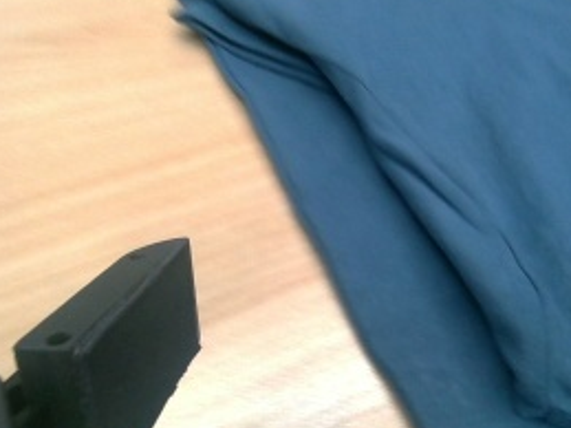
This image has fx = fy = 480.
Can you tell how far pixel x=358, y=111 is from the camera? Answer in mm. Return JSON.
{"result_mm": 200}
I need the actual distance from pixel x=360, y=27 to pixel x=67, y=137, not the on-screen one. Answer in mm. Return JSON.
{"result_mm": 148}
I want to know how far pixel x=67, y=137 is from the camera. Answer in mm. Return JSON.
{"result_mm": 215}
What depth would a depth sensor at the camera report for pixel x=56, y=126? Answer in mm. Return JSON.
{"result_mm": 219}
Which is closer: pixel x=395, y=129, pixel x=360, y=27? Return JSON.
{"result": "pixel x=395, y=129"}
